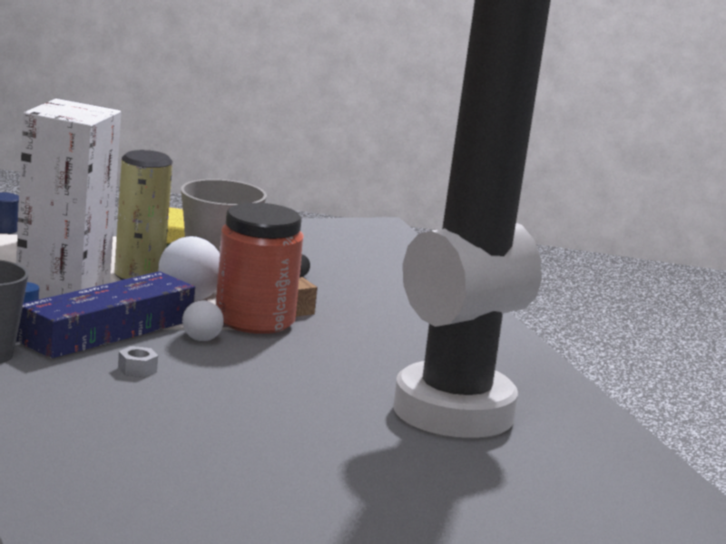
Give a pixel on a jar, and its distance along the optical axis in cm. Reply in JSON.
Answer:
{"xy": [259, 267], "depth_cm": 183.8}

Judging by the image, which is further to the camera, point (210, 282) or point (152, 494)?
point (210, 282)

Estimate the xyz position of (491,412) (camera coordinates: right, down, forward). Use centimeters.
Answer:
(11.5, 12.6, 167.6)

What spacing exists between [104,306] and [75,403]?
14.5 cm

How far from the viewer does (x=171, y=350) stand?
180.9 cm

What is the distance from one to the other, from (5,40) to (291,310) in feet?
10.87

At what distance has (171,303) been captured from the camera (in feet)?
6.06

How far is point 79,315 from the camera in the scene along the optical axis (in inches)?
69.28

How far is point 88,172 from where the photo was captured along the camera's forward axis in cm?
181.4

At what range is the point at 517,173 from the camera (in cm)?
162.9

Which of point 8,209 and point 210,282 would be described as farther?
point 8,209

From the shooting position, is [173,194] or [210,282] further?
[173,194]

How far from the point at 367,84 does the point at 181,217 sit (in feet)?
9.31

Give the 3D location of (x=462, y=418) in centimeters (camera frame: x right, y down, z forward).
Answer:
(8.8, 13.1, 166.9)

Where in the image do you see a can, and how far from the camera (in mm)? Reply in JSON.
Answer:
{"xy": [142, 212], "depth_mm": 1937}

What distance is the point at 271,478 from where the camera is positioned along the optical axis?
1563mm

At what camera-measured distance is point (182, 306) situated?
1.86 metres

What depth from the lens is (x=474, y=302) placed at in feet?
5.37

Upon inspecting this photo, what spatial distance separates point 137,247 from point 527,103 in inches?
20.59
